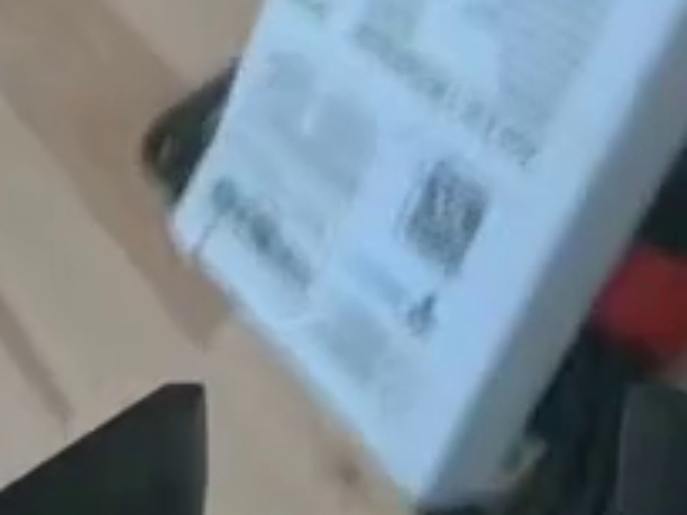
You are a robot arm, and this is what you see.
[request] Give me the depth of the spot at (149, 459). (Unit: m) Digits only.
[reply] 0.09
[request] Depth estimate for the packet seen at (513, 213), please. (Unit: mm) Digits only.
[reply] 157
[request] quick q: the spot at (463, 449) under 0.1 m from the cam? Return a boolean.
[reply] False
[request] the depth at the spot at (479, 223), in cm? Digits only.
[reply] 16
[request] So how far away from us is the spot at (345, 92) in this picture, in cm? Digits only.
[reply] 18
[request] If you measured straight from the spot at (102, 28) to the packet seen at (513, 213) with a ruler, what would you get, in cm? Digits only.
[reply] 17
